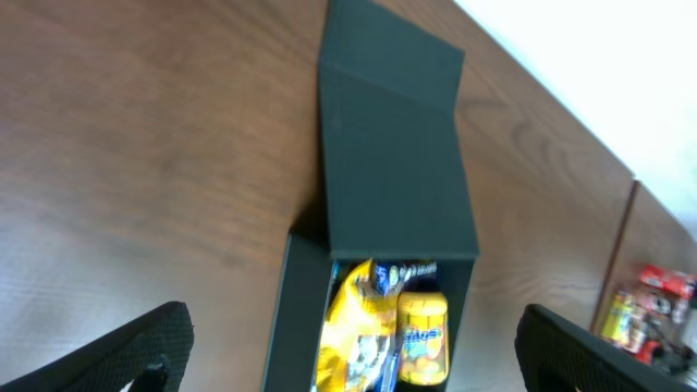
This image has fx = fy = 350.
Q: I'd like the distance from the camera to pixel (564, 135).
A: 62.3 cm.
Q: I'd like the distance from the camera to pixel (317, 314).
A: 29.4 cm.
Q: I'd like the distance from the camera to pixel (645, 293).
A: 99.0 cm.
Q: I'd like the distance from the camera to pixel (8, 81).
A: 21.6 cm.
